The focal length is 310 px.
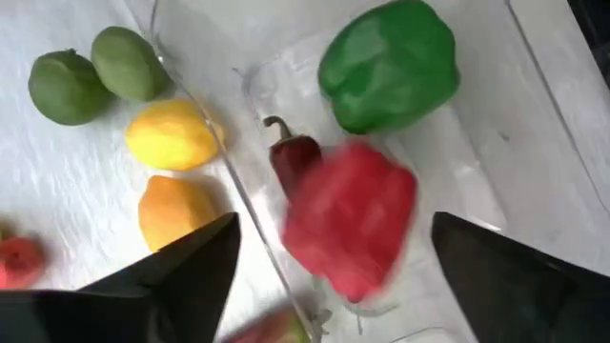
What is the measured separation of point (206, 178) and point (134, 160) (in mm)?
63

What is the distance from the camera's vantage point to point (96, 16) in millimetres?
251

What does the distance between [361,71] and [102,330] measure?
0.539ft

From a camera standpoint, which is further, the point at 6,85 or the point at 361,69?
the point at 6,85

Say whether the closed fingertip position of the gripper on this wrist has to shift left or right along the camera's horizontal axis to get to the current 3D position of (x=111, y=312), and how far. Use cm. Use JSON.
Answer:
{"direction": "left", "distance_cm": 4.1}

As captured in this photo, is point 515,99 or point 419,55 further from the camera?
point 515,99

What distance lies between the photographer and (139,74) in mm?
213

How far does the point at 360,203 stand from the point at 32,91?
242mm

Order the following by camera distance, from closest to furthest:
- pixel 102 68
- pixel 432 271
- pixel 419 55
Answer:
pixel 419 55, pixel 102 68, pixel 432 271

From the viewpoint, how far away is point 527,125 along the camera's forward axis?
9.02 inches

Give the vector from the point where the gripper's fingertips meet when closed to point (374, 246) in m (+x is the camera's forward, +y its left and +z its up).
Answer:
(0.058, -0.026, -0.020)

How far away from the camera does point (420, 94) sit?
6.74 inches

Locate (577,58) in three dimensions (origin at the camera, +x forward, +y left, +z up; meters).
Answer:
(0.224, -0.197, 0.085)

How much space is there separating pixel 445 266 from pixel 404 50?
0.119 m

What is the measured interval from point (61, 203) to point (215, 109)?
159mm

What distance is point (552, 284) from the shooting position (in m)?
0.060

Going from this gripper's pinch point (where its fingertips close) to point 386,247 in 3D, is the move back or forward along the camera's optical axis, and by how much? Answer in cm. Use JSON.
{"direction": "forward", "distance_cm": 5.9}

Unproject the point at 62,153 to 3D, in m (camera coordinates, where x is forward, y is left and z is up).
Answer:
(0.259, 0.209, 0.018)

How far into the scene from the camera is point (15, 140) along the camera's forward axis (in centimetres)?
26.2

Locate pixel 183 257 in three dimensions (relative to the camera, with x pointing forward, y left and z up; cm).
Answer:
(7.2, 2.9, -1.9)

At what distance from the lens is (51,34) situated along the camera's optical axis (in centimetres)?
25.5

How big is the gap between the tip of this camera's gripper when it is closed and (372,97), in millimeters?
97

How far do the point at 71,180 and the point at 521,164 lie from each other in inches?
14.38

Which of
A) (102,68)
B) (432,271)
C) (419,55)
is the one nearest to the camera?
(419,55)

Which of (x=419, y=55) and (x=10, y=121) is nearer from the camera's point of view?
(x=419, y=55)

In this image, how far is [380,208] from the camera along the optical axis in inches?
6.58

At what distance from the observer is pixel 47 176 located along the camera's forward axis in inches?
10.30
